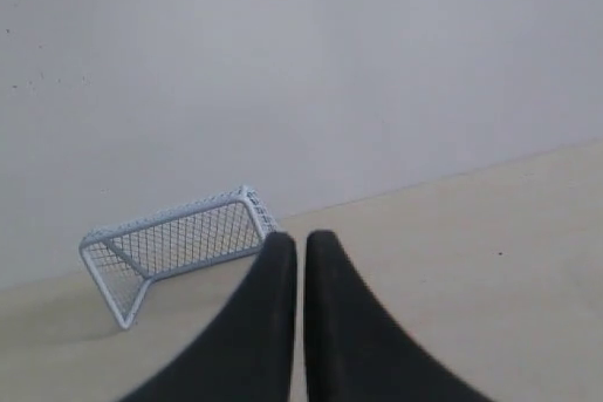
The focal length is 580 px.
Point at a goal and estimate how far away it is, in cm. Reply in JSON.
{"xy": [214, 230], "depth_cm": 77.3}
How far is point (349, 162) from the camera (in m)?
0.750
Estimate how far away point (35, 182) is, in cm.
80.4
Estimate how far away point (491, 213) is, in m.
0.650
